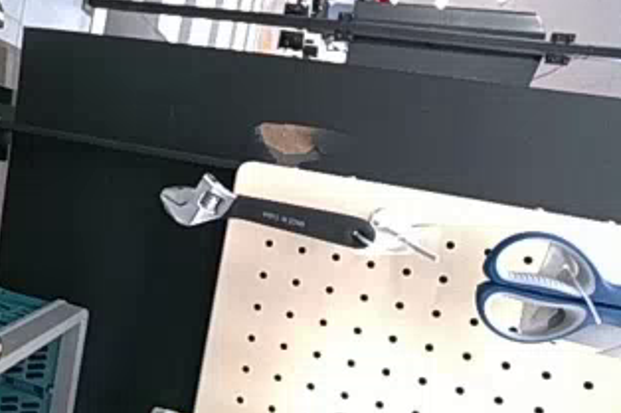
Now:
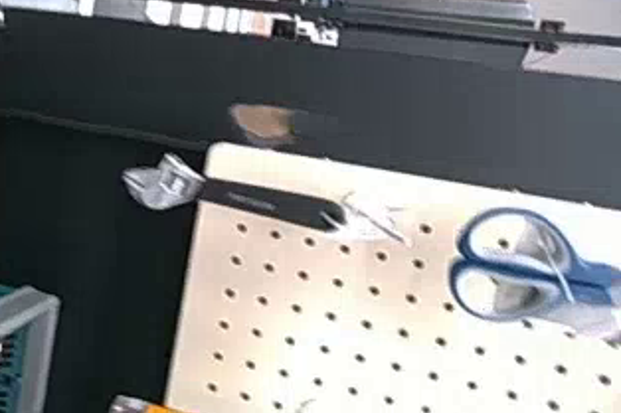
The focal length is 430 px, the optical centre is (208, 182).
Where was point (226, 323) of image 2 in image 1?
[254, 336]
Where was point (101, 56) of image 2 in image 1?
[131, 76]
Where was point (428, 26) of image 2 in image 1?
[437, 39]
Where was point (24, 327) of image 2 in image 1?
[56, 339]
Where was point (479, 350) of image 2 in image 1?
[505, 365]
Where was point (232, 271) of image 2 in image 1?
[260, 286]
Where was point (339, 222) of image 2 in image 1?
[369, 239]
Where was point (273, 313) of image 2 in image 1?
[301, 327]
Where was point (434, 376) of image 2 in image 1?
[460, 390]
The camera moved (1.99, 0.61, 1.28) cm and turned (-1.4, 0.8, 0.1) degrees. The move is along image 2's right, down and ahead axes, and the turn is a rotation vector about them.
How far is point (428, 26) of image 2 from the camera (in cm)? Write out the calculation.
Match in image 1: (437, 39)
Lens distortion: small
Corrected for the turn = (437, 39) rotated by (1.4, -0.8, -0.1) degrees = (431, 28)
Parallax in x = 431 - 428 = 3 px, too small to triangulate
Depth by eye ≈ 169.4 cm
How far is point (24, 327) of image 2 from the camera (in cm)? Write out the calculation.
Match in image 1: (56, 339)
Lens distortion: small
Corrected for the turn = (56, 339) rotated by (1.4, -0.8, -0.1) degrees = (51, 328)
Parallax in x = 51 - 24 = 27 px
Pixels from centre = 51 - 208 = -157 px
Depth = (focal length × move right - pixels from centre × move ahead) / parallax = (430 × 1.99 - (-157) × 1.28) / 27 = (855.7 - (-200.96)) / 27 = 1056.66 / 27 = 39.1 cm
